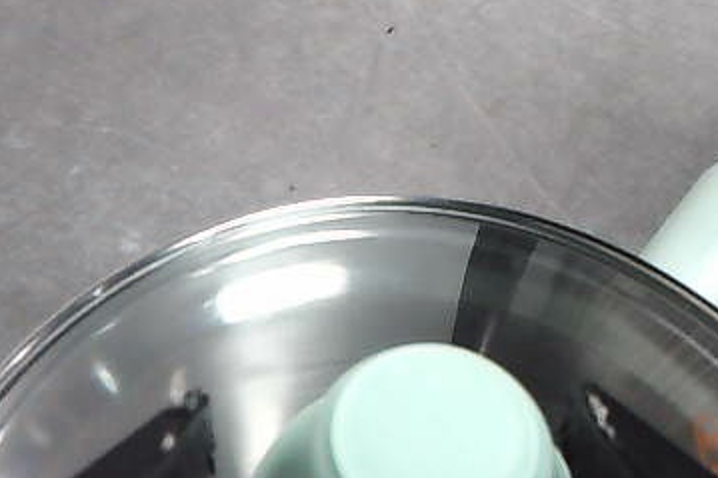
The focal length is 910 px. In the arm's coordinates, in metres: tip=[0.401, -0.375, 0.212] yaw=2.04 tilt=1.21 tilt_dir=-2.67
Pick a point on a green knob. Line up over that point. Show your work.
Green knob: at (407, 467)
Spot straight below the gripper: (400, 417)
Offset right in the image ≈ 0.001 m
Offset up in the image ≈ -0.015 m
Image right, in the arm's axes = (cos(yaw), sin(yaw)) = (cos(2.04), sin(2.04)) = (-0.452, 0.892)
Image up, in the arm's axes = (-sin(yaw), cos(yaw)) = (-0.892, -0.452)
Move = offset right · image right + offset up · image up = 0.001 · (-0.452, 0.892) + (-0.015) · (-0.892, -0.452) = (0.013, 0.008) m
Target = tip + move = (0.401, -0.375) + (0.013, 0.008) = (0.414, -0.367) m
Length of the move = √(0.013² + 0.008²) = 0.015 m
Lined up before the move (within 0.02 m)? 0.015 < 0.02, so yes
